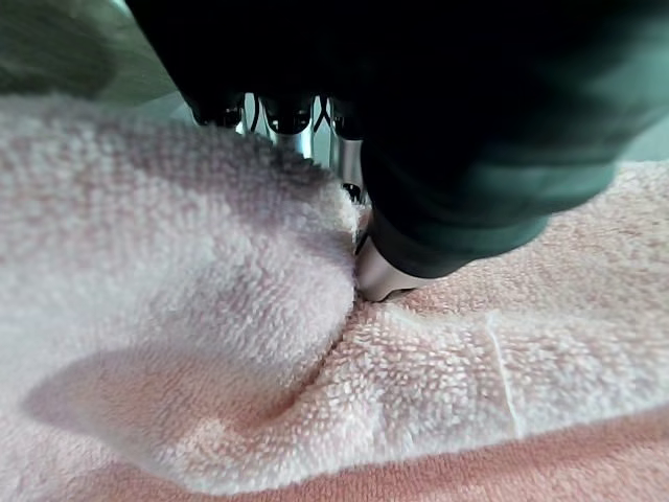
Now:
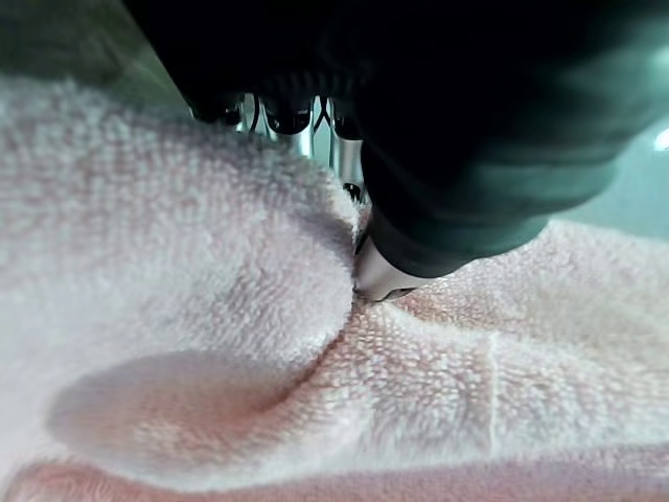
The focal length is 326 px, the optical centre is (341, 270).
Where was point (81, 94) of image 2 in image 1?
moved
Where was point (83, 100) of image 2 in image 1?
moved
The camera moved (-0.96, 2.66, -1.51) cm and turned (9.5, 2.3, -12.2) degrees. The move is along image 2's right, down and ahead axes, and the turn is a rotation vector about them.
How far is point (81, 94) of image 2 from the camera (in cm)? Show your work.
In image 1: it moved, so can't triangulate
Estimated depth ≈ 8.6 cm
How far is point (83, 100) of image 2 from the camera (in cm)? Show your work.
In image 1: it moved, so can't triangulate
Estimated depth ≈ 8.6 cm
